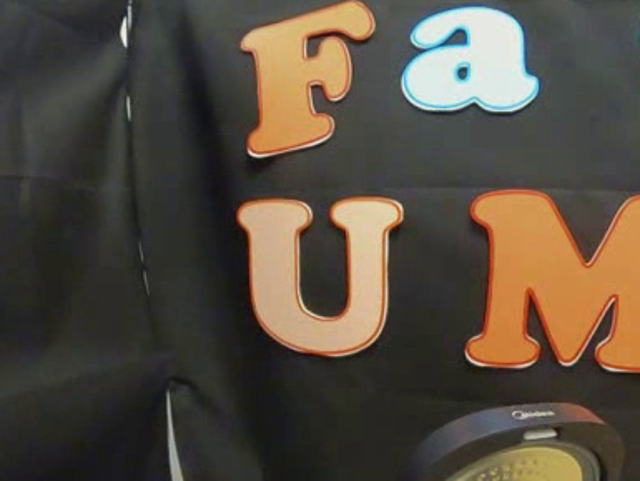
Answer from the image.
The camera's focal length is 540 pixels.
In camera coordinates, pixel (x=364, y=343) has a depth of 35.5 inches.
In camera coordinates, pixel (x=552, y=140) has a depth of 30.9 inches.
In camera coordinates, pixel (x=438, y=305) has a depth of 33.2 inches.
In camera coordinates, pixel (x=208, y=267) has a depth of 41.9 inches.
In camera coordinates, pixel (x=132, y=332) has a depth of 40.2 inches.
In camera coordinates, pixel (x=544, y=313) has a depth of 30.3 inches.
